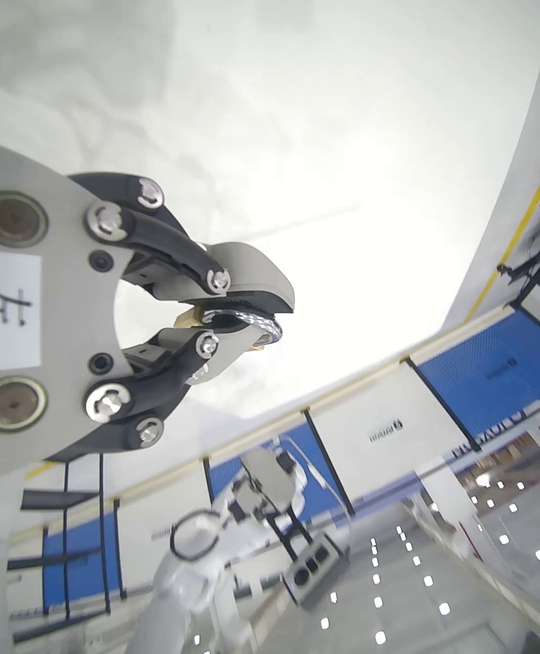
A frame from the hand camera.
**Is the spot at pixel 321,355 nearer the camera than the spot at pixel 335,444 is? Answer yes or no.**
Yes

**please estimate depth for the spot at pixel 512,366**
2.57 meters

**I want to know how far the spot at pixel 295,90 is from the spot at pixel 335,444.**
3.31 meters

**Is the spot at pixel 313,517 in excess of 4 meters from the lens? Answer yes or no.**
No

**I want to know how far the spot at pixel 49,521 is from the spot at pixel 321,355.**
4.89 meters

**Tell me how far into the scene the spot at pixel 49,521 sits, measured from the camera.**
3.03 meters

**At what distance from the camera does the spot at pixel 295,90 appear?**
0.16 meters

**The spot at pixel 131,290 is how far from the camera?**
0.26 meters

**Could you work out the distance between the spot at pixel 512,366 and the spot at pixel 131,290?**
3.72 meters

